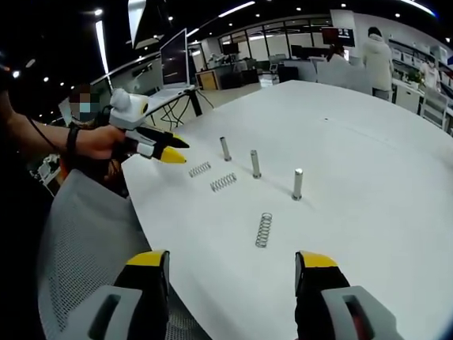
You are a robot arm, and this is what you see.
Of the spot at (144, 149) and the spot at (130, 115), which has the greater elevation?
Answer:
the spot at (130, 115)
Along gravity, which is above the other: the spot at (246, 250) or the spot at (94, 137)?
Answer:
the spot at (94, 137)
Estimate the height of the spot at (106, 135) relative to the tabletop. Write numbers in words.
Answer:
seven inches
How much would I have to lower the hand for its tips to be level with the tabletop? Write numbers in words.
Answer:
four inches
